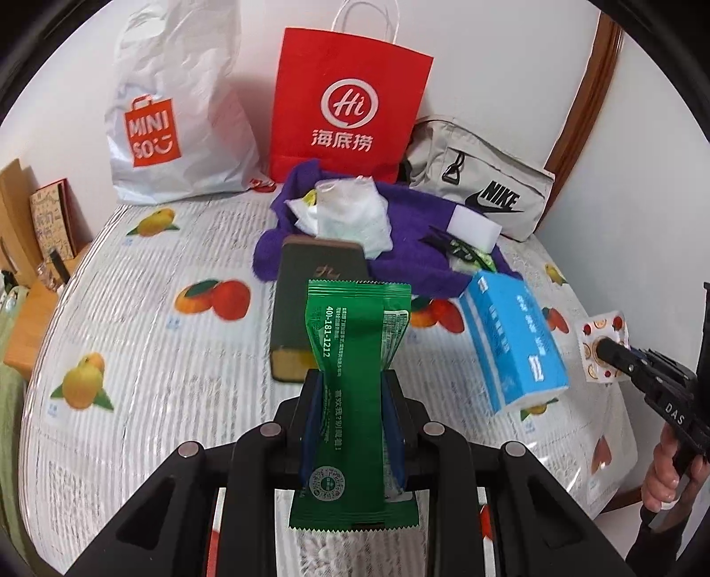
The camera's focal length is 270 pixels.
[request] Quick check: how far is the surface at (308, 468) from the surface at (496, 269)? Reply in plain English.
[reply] The vector from the surface at (308, 468) to the surface at (496, 269) has a length of 15.0 inches.
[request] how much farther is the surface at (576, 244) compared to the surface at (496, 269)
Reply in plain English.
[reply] The camera's distance to the surface at (576, 244) is greater than its distance to the surface at (496, 269) by 7.0 inches.
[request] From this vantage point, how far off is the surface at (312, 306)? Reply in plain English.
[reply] The camera sees the surface at (312, 306) at a depth of 5.4 inches.
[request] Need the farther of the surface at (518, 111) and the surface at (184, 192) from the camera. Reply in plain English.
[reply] Of the surface at (518, 111) and the surface at (184, 192), the more distant from the viewpoint is the surface at (518, 111).
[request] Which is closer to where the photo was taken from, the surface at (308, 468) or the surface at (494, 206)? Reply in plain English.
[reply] Between the surface at (308, 468) and the surface at (494, 206), the lens is nearest to the surface at (308, 468).
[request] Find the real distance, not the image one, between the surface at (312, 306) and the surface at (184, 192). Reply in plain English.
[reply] Between the surface at (312, 306) and the surface at (184, 192), the distance is 13.2 inches.
